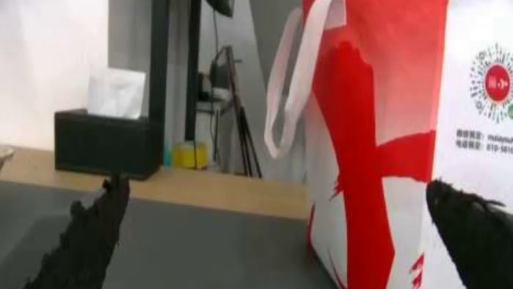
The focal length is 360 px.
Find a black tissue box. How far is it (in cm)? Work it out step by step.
Pixel: (93, 144)
Endpoints: (55, 137), (162, 150)
Apparent size = √((162 − 55)² + (150 − 137)²) = 108 px
True size ≈ 22.9 cm
Distance from the camera = focal length × true size / apparent size = 360 × 22.9 / 108 = 76.3 cm
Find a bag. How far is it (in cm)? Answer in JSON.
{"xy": [448, 57], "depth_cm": 26.4}
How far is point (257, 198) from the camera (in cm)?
74.0
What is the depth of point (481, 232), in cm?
9.2
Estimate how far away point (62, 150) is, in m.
0.759
